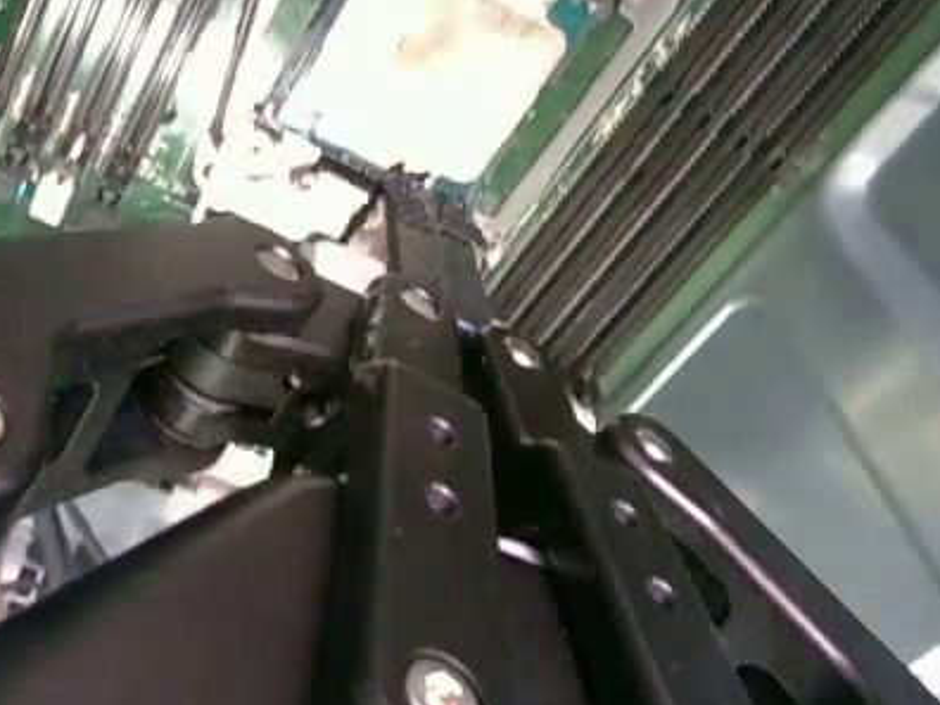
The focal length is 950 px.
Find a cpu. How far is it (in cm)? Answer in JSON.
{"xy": [449, 65], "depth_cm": 18.9}
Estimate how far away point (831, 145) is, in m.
0.206
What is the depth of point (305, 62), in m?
0.192
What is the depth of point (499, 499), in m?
0.107
